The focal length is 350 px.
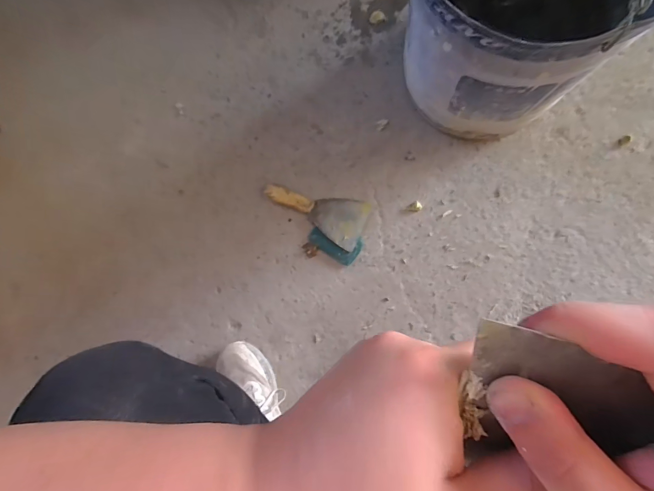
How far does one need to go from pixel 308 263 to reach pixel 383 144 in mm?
264

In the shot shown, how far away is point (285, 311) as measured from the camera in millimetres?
688

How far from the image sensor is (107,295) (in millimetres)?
766

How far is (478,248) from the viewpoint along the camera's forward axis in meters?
0.617

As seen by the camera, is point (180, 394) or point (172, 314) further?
point (172, 314)

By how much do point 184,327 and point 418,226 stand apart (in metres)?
0.516

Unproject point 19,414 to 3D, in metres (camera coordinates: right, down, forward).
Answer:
(-0.224, 0.123, 0.257)

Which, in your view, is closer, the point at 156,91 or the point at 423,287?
the point at 423,287

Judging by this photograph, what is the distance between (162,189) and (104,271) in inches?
8.97

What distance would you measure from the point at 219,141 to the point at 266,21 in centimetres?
24.4

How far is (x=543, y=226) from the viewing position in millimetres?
606

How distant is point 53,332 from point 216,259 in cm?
43.3

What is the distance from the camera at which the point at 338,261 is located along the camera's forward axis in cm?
66.1

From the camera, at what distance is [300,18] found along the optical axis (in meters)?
0.665

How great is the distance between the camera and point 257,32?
67.5 centimetres

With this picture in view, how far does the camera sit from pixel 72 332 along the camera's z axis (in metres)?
0.790

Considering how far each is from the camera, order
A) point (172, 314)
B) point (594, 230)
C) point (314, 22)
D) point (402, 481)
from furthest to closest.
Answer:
point (172, 314)
point (314, 22)
point (594, 230)
point (402, 481)

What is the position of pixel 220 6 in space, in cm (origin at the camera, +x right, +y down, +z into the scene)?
(-20.9, -47.0, 68.7)

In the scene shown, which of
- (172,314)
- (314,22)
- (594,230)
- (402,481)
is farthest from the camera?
(172,314)

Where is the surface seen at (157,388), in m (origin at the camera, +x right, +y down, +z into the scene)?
(-0.134, 0.114, 0.279)

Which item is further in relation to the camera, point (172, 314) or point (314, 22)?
point (172, 314)

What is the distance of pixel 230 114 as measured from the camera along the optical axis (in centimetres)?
69.8

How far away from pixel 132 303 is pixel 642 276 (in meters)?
0.976
